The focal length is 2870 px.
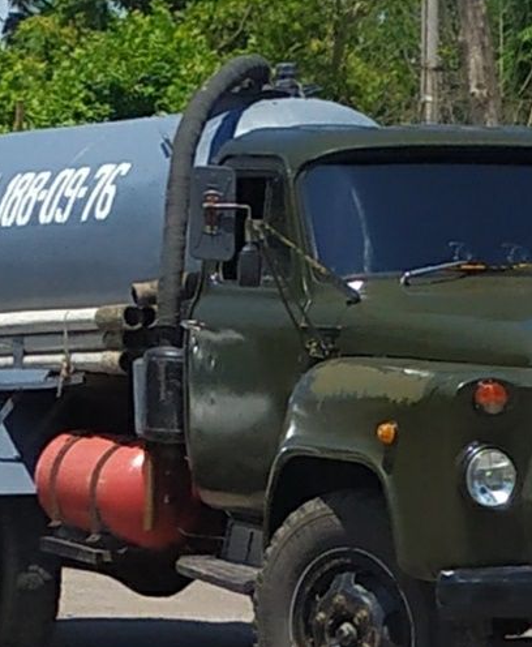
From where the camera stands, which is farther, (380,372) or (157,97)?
(157,97)

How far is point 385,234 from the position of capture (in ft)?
34.3

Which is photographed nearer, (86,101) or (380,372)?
(380,372)

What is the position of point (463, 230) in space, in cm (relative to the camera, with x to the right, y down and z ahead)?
(73, -34, 1052)

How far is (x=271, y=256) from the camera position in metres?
10.5

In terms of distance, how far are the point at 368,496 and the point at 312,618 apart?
1.59 ft

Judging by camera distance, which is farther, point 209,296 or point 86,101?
point 86,101

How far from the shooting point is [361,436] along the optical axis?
9.54 m

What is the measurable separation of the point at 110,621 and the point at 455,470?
579 cm

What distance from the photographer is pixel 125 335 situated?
38.1ft

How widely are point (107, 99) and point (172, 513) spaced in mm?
35813

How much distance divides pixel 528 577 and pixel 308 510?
107 cm

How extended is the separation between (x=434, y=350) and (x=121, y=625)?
5251 mm

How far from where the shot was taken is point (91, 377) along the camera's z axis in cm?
1205

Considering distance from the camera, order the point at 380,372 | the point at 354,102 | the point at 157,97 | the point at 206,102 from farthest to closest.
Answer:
the point at 157,97 → the point at 354,102 → the point at 206,102 → the point at 380,372

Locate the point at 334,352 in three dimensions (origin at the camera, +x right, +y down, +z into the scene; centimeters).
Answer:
(24, 10, 1009)

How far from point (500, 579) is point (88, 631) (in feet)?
17.7

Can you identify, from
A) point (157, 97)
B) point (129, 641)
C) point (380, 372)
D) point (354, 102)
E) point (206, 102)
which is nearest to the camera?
point (380, 372)

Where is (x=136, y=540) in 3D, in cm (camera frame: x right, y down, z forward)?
(-51, 86, 1141)

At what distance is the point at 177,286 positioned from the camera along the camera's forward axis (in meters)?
11.3

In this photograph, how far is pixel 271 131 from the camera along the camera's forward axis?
10957mm

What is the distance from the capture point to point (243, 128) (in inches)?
454

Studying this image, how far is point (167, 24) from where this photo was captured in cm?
4929
